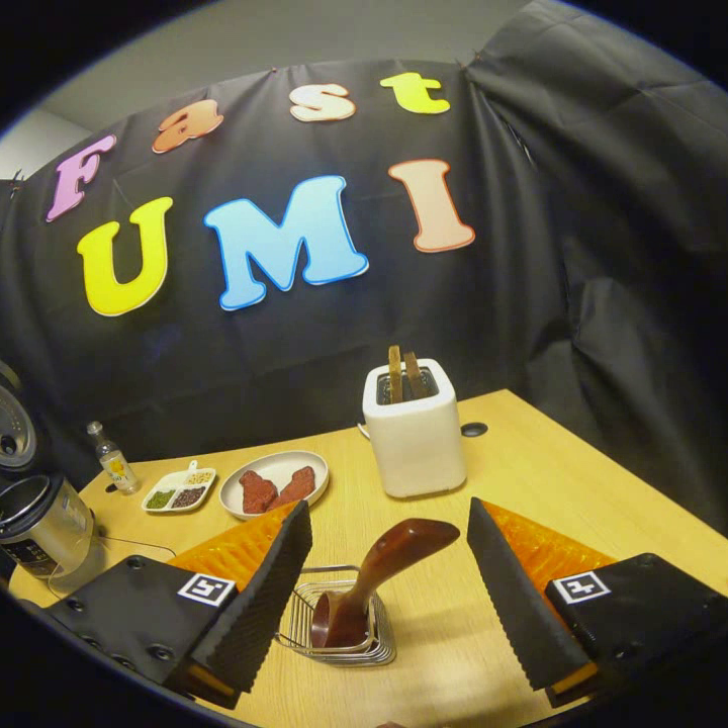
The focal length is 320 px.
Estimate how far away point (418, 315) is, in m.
0.743
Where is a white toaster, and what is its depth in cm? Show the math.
Position in the image: (413, 431)
Endpoints: (368, 435), (458, 421)
Apparent span = √((458 − 368)² + (435 − 421)²) = 91 px
Actual span ≈ 11.2 cm
Distance from the camera = focal length × actual span ÷ apparent span = 320 × 11.2 ÷ 91 = 39.4 cm
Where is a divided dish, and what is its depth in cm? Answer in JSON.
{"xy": [175, 493], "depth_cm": 49.0}
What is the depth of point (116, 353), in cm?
62.1
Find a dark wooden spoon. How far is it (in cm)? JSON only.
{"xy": [387, 566], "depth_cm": 13.2}
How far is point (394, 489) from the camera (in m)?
0.422
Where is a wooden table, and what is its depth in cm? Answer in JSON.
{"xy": [599, 496], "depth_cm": 31.1}
